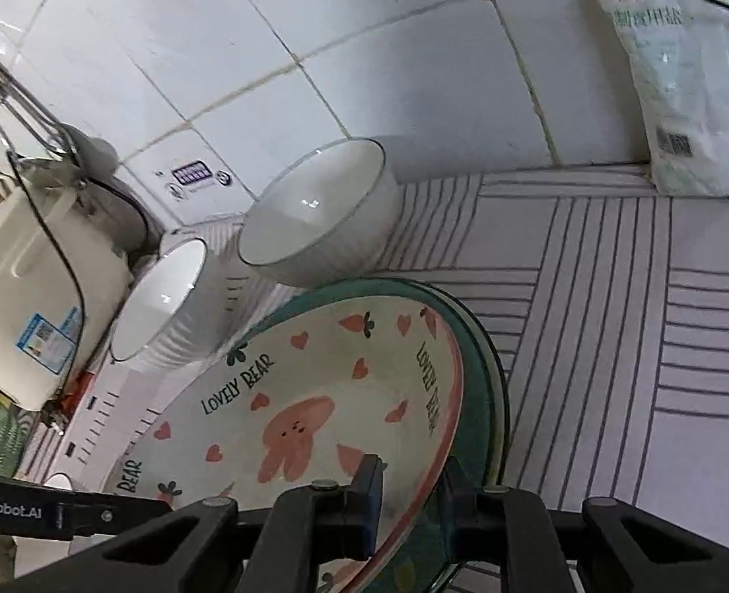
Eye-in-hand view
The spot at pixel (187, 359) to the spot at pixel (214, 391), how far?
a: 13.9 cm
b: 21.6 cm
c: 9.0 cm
a: 13.9 cm
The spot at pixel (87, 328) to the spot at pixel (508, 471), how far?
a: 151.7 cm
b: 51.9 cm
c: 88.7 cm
b: 51.9 cm
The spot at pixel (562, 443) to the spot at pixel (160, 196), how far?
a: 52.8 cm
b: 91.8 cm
a: 52.8 cm
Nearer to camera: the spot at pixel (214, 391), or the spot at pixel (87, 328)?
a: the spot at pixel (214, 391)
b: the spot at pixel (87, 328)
a: the spot at pixel (214, 391)
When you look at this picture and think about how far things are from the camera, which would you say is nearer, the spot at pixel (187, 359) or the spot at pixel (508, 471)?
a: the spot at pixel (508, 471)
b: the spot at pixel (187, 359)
a: the spot at pixel (508, 471)
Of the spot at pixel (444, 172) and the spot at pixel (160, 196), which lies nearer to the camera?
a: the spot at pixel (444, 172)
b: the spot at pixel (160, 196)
a: the spot at pixel (444, 172)
